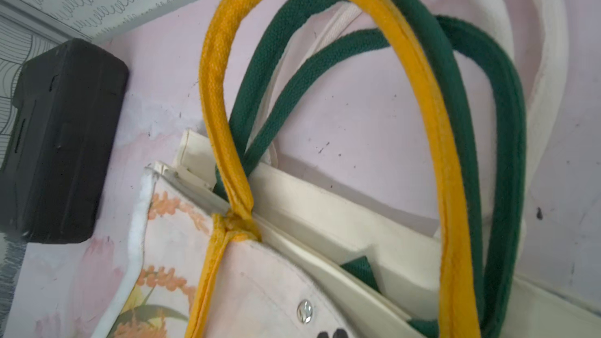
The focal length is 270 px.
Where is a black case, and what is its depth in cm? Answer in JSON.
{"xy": [43, 193], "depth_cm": 30.2}
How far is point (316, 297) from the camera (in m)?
0.148
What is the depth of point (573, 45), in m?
0.139
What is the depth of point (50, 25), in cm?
46.9
